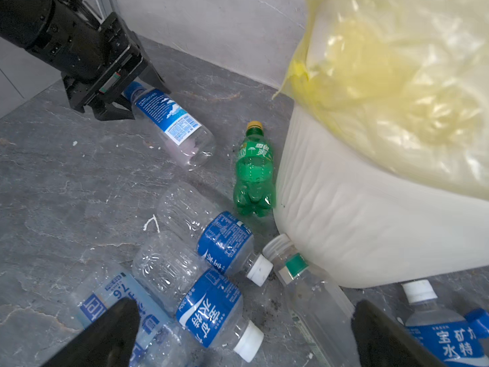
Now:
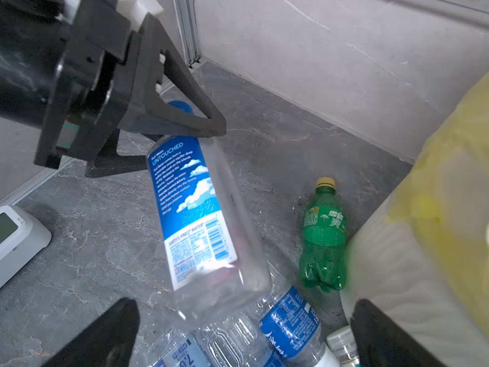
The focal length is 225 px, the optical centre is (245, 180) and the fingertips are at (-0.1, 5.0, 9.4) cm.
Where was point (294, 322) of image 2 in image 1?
[227, 234]
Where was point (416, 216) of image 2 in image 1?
[290, 75]
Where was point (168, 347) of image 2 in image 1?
[100, 281]
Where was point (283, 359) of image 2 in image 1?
[221, 272]
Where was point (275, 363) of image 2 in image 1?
[212, 273]
